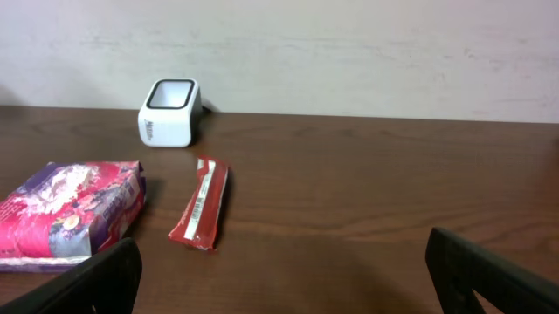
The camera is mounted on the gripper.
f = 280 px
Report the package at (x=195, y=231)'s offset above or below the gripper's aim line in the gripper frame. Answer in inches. down by 4.7
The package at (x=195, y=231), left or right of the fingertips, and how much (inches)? left by 3.3
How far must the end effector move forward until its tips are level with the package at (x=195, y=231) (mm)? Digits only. 159
